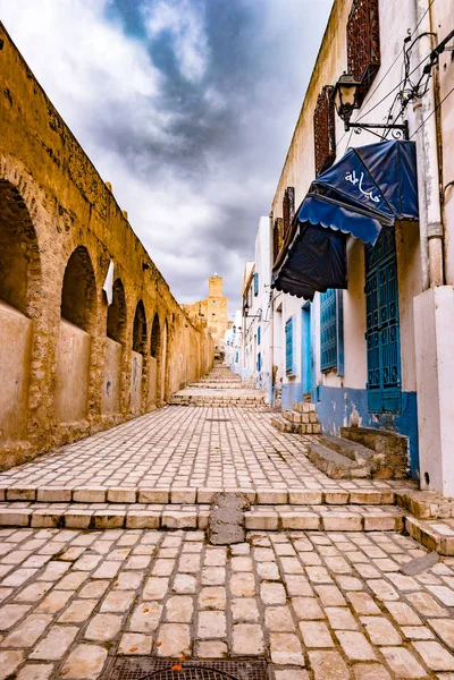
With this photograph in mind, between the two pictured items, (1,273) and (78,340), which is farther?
(78,340)

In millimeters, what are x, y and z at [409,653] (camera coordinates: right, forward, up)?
(886, 2055, -1526)

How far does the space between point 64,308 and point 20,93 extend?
3.67m

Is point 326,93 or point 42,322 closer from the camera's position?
point 42,322

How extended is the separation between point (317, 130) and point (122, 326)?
231 inches

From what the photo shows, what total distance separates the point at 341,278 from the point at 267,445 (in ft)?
9.76

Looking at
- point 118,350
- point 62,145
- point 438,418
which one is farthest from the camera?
point 118,350

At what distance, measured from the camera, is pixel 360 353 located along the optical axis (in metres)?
6.15

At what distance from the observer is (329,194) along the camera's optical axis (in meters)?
4.41

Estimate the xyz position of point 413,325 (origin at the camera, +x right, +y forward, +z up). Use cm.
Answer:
(194, 439, 15)

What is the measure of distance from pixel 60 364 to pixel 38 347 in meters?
0.95

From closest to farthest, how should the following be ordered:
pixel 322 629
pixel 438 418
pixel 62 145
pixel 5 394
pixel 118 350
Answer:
pixel 322 629
pixel 438 418
pixel 5 394
pixel 62 145
pixel 118 350

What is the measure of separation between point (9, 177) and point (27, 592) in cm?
419

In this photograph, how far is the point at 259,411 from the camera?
13.1 m

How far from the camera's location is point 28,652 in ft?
6.64

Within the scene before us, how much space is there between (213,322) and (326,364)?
53.8 metres

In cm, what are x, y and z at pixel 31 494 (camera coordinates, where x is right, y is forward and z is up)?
(-187, 404, -148)

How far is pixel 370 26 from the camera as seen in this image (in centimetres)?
556

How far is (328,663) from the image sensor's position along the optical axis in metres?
1.98

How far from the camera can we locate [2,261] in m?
5.52

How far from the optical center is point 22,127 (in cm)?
504

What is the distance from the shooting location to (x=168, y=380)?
16156 mm
